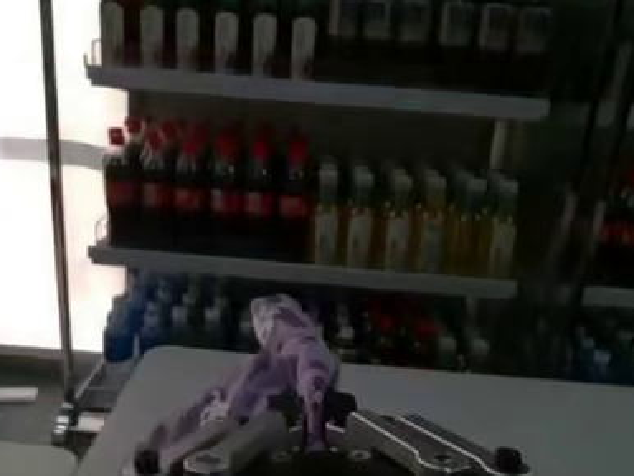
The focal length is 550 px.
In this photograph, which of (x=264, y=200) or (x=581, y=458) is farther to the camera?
(x=264, y=200)

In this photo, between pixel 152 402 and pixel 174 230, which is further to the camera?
pixel 174 230

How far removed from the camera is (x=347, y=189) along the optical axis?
1.15 metres

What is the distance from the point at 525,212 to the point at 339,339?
1.539 ft

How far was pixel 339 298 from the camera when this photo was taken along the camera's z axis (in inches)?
52.93

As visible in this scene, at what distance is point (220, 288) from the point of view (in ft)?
4.26

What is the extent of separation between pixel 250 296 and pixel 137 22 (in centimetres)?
64.5

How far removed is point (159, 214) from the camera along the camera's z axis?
1.11 metres

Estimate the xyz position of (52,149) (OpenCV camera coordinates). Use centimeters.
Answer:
(-48.5, -16.1, 96.9)

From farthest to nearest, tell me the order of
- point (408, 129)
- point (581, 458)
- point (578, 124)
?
1. point (408, 129)
2. point (578, 124)
3. point (581, 458)

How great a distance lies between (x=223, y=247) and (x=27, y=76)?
97.2 cm

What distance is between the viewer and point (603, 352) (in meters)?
1.24

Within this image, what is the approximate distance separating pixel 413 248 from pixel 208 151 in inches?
18.53

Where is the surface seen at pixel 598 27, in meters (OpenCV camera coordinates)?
(0.471, -0.353, 0.973)

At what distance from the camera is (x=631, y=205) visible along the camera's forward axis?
45.11 inches

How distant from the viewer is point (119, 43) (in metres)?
1.06

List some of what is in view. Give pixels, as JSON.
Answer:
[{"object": "fabric", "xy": [284, 356]}]

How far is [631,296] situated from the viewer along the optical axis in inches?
45.85
